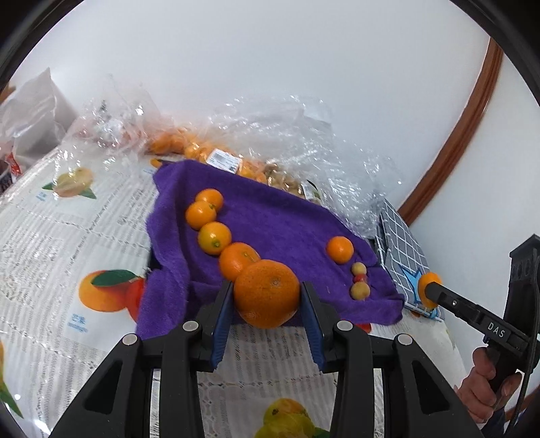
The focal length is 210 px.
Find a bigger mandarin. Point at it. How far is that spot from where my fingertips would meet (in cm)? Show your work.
Where the fingertips would meet: at (266, 287), depth: about 13.1 cm
Bigger mandarin: at (267, 288), depth: about 10.5 cm
Forward = object depth - fingertip depth = 10.5 - 13.1 = -2.6 cm
Right of the fingertips: about 0.0 cm
Down from the fingertips: about -0.6 cm
Straight-line distance = sqrt(forward^2 + right^2 + down^2) = sqrt((-2.6)^2 + 0.0^2 + (-0.6)^2) = 2.7 cm
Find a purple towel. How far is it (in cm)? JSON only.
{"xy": [289, 230], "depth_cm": 31.6}
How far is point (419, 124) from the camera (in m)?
0.44
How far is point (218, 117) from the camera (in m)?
0.36
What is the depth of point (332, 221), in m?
0.37
